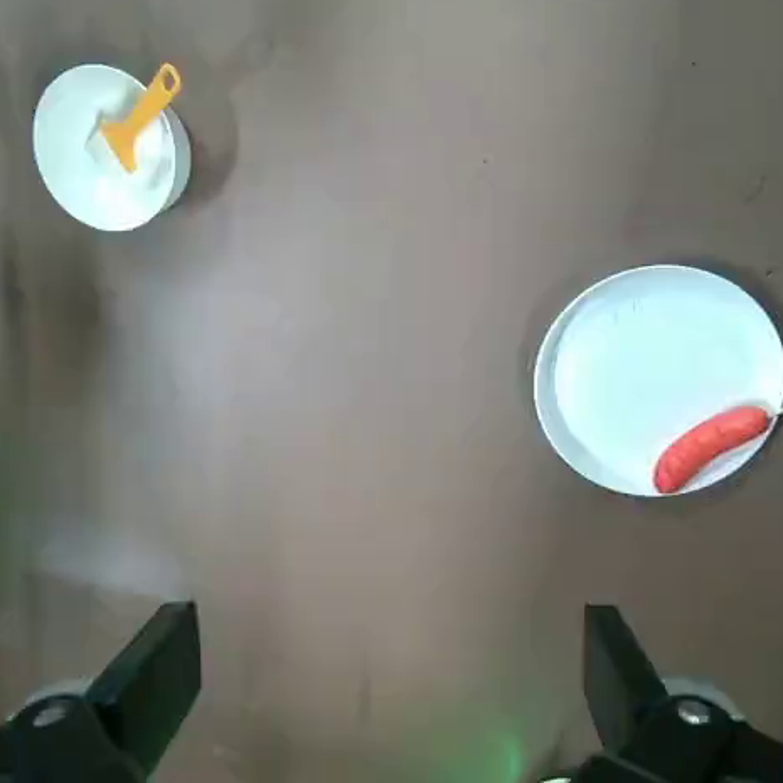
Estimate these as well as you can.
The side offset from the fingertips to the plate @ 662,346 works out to 18.4 cm right.
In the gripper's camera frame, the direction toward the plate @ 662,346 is up.
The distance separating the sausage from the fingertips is 40.3 cm.
